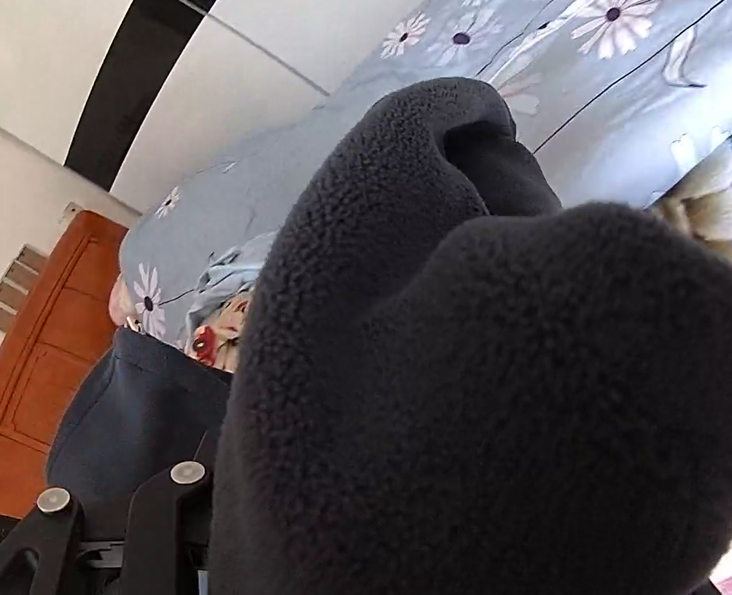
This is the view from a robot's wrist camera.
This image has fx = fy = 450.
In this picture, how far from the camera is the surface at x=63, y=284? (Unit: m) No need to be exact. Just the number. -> 1.45
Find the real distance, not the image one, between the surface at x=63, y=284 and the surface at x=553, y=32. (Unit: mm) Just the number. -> 1743
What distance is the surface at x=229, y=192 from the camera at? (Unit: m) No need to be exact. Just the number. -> 1.27
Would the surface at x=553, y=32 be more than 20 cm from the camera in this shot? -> Yes
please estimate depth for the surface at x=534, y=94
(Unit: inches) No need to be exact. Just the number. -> 19
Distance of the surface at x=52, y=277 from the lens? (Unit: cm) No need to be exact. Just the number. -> 144
